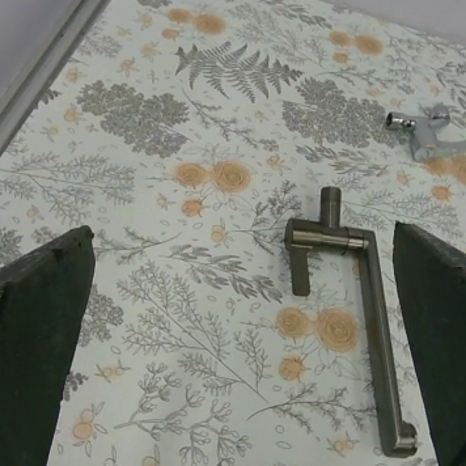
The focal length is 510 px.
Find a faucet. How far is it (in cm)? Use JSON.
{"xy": [427, 147], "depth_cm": 57.4}
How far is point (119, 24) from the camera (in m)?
0.628
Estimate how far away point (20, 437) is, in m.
0.104
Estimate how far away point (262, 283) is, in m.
0.463
